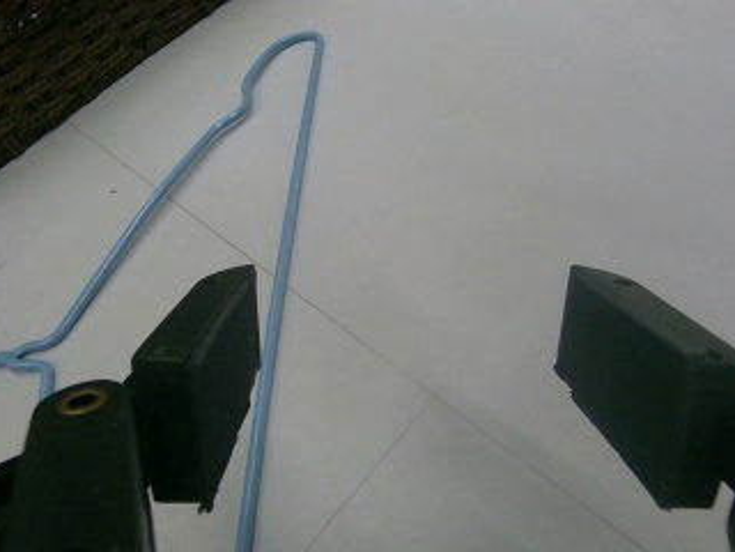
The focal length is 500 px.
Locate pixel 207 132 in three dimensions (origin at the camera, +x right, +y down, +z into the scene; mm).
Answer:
(-82, -74, 256)

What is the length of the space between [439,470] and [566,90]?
0.171 m

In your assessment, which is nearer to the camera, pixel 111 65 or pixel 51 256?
pixel 51 256

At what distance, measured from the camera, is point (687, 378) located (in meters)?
0.068

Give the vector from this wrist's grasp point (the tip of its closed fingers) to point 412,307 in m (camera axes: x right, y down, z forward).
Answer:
(0.008, 0.005, 0.065)

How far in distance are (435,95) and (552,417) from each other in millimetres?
159

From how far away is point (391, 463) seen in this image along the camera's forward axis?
15.0cm

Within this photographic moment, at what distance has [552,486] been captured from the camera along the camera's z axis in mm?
136

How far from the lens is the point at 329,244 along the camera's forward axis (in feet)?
0.663

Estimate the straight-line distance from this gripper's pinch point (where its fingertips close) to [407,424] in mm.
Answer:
58

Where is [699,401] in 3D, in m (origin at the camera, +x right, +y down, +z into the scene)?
(0.046, 0.017, 0.068)

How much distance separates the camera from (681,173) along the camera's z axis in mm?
184

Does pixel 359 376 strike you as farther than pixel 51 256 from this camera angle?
No

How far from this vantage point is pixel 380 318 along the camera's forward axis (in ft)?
0.584

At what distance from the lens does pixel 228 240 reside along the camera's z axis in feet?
0.708

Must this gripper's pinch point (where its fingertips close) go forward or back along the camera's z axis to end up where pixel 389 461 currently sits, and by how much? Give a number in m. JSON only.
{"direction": "forward", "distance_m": 0.037}

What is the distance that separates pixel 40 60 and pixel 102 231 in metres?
0.124

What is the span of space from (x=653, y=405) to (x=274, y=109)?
9.19 inches

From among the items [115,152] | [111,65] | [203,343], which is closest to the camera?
[203,343]

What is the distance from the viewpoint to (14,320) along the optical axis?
0.218m

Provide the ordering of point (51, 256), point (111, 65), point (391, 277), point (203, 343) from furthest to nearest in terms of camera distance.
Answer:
point (111, 65) → point (51, 256) → point (391, 277) → point (203, 343)

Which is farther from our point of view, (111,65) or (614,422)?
(111,65)

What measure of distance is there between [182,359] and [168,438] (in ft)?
0.040

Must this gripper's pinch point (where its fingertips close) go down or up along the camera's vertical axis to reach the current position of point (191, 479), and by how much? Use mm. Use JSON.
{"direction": "down", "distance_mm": 23}

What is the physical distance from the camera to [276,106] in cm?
26.2

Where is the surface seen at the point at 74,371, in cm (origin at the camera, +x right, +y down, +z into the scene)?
(-11.5, 3.8, 19.5)

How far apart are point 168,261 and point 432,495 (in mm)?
147
